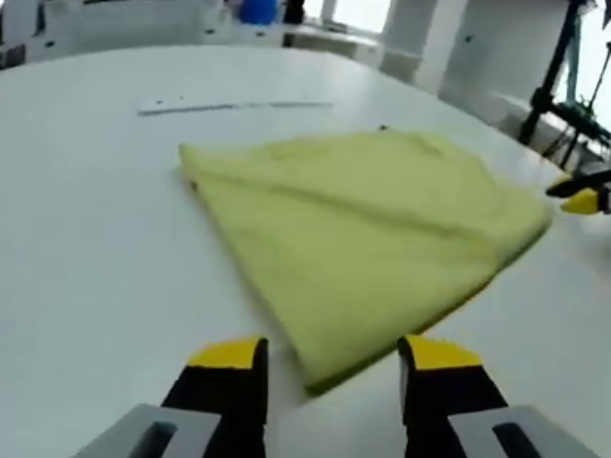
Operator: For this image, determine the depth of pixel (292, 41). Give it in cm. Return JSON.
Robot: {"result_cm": 305}
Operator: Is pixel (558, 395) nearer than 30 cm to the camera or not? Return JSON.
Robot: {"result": true}
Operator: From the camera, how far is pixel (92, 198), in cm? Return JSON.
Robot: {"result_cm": 20}
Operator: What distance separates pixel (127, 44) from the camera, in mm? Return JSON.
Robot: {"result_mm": 699}
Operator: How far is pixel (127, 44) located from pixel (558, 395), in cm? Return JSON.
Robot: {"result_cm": 110}
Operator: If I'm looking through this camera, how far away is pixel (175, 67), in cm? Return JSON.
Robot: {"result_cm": 52}
